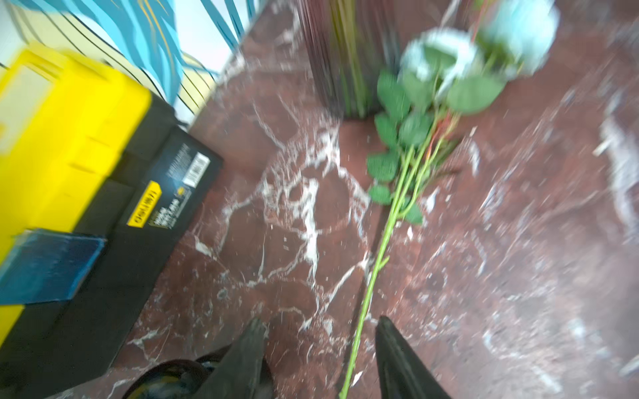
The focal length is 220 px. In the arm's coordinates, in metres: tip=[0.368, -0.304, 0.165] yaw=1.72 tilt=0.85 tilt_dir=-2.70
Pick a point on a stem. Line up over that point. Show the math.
Stem: pixel (380, 255)
Where the gripper would land: (365, 298)
Offset right in the image ~ 0.019 m
Offset up in the image ~ 0.039 m
Image right, in the arm's axes = (cos(yaw), sin(yaw)) = (cos(1.72), sin(1.72)) = (-0.149, 0.989)
Image up, in the arm's axes = (-sin(yaw), cos(yaw)) = (-0.989, -0.149)
Move = offset right * image right + offset up * image up = 0.019 * (-0.149, 0.989) + 0.039 * (-0.989, -0.149) = (-0.041, 0.013) m
Target = tip + move = (0.368, -0.304) + (-0.041, 0.013) = (0.327, -0.291) m
Distance to move = sqrt((-0.041)**2 + 0.013**2) = 0.043 m
Lined up before moving (within 0.02 m)? 0.043 >= 0.02, so no
